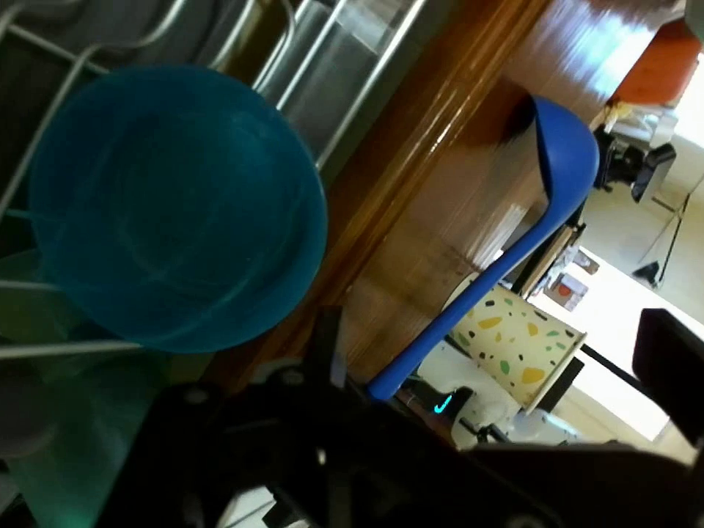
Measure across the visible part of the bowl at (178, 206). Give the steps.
Actual size ≈ 12.2 cm
Edge pixels: (64, 106), (290, 312)
Apparent size = √((290 − 64)² + (312 − 106)²) = 306 px
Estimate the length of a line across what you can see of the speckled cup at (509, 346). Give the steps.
Actual size ≈ 6.9 cm
Edge pixels: (489, 373), (538, 309)
Apparent size = √((538 − 489)² + (373 − 309)²) = 81 px
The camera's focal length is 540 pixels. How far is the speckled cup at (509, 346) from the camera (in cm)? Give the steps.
Distance = focal length × actual size / apparent size = 540 × 6.9 / 81 = 46.0 cm
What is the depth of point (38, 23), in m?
0.209
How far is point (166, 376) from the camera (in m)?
0.259
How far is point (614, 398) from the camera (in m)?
3.924
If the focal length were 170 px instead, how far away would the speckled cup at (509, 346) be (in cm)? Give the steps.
Distance = focal length × actual size / apparent size = 170 × 6.9 / 81 = 14.5 cm
